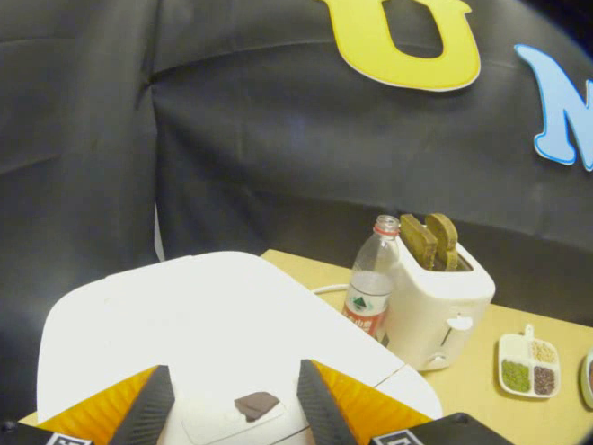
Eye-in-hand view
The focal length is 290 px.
Prompt: From where this photo was taken, how far away is the spot at pixel 56,168? Measure in cm. No need to be exact.
Response: 40 centimeters

Prompt: How much extra distance from the camera does the spot at pixel 66,247 have compared with the spot at pixel 22,184? Measure in cm. No need to be exact.
Response: 10 centimeters

Prompt: The spot at pixel 41,94 and the spot at pixel 30,266: distance? Measure in cm. No need to be exact.
Response: 40 centimeters

Prompt: The spot at pixel 30,266 — depth? Measure in cm. No need to be exact.
Response: 37 centimeters

Prompt: Estimate the real-world distance between the spot at pixel 26,220 and the spot at pixel 22,184. Measure in cm. No need to be exact.
Response: 8 centimeters

Prompt: Tell me how far into the scene the spot at pixel 41,94 sits, measured from the camera. Measure in cm. No need to be exact.
Response: 33 centimeters

Prompt: I'd like the distance from the camera to the spot at pixel 280,35. Measure in cm. No need to be exact.
Response: 38 centimeters

Prompt: The spot at pixel 26,220 — depth? Measure in cm. No need to be exact.
Response: 36 centimeters

